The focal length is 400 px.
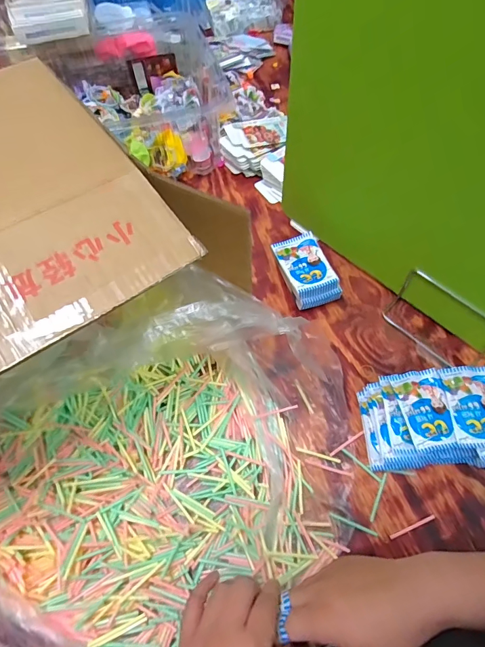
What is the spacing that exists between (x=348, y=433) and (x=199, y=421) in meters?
0.197

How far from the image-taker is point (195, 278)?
461 mm

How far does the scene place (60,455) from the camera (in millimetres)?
494

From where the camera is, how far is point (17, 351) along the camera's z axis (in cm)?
35.2

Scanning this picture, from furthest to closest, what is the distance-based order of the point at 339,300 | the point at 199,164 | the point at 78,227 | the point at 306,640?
the point at 199,164, the point at 339,300, the point at 78,227, the point at 306,640

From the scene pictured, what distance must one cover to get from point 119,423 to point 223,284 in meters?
0.218

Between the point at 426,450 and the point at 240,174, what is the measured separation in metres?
0.585

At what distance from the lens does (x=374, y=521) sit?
47.8 cm

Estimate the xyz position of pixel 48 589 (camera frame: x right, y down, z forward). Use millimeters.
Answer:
(-208, 286, 447)

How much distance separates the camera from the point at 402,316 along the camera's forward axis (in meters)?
0.607

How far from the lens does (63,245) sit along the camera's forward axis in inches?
15.35

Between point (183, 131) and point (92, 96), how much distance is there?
21.2 cm

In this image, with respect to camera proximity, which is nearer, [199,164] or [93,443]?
[93,443]

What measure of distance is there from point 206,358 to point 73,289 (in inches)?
9.47

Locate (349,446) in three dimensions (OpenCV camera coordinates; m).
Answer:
(0.140, 0.160, 0.522)

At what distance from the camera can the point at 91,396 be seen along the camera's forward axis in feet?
1.744

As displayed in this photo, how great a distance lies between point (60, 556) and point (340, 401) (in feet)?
1.216

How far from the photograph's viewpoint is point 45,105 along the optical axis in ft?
1.556

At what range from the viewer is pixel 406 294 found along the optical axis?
604 mm

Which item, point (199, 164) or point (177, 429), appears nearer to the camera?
point (177, 429)

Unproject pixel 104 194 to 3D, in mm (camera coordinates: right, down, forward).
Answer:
(-138, -130, 413)

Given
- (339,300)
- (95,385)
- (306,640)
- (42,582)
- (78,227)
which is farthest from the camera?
(339,300)
